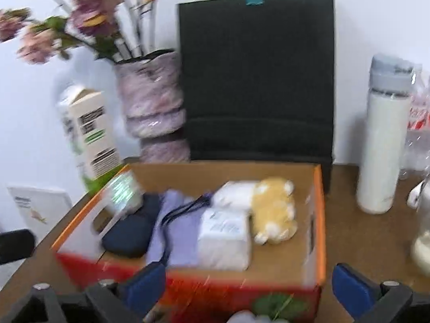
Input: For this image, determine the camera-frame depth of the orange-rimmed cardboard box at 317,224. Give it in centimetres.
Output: 32.7 centimetres
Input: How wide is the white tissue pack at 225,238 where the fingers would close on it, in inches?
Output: 2.6 inches
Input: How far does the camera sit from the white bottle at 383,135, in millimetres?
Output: 373 millimetres
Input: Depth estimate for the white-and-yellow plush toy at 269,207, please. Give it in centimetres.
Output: 38.9 centimetres
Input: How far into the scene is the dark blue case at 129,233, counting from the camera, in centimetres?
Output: 39.1 centimetres
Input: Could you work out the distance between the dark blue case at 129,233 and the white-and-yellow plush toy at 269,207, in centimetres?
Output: 19.8 centimetres
